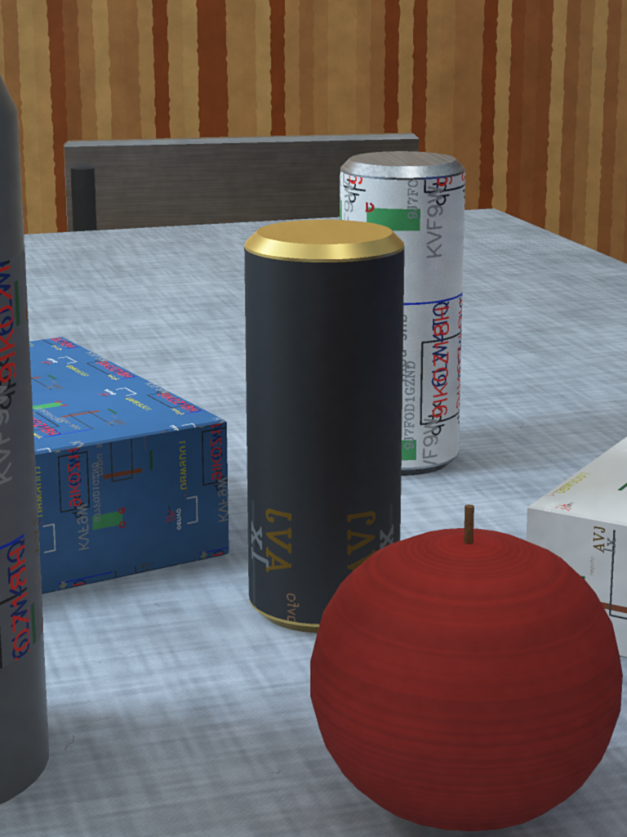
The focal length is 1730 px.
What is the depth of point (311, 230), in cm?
57.4
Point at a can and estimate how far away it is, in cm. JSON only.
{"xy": [321, 409], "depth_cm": 56.3}
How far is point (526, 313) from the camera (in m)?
1.046
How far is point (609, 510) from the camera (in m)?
0.569
